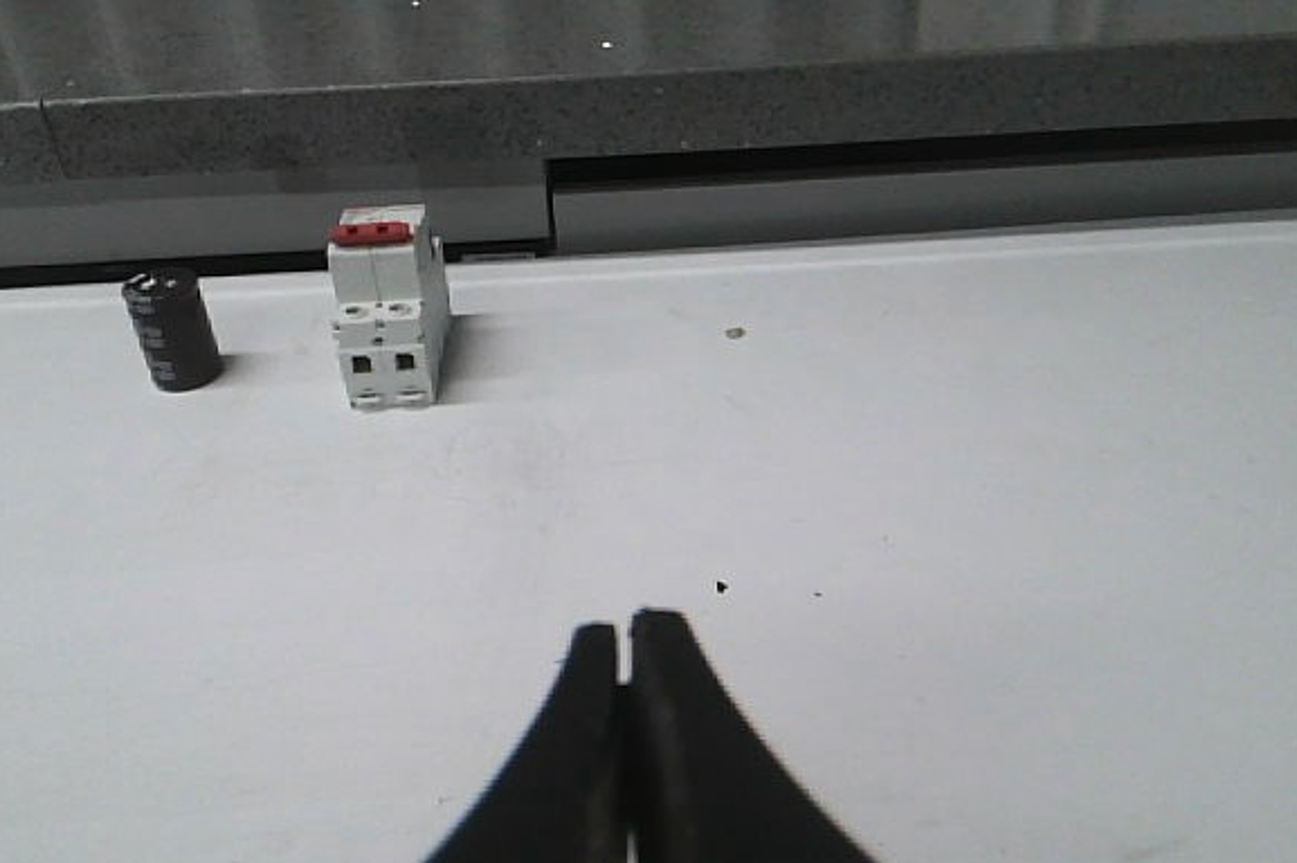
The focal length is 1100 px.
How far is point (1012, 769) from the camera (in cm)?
29.4
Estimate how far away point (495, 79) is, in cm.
51.6
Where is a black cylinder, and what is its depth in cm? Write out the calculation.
Location: (165, 302)
Endpoints: (155, 271), (191, 389)
Apparent size = sqrt((191 - 155)^2 + (389 - 271)^2) = 123 px
Physical size: about 5.2 cm
Distance = focal length * physical size / apparent size = 1100 * 5.2 / 123 = 46.5 cm
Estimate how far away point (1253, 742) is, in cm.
29.8
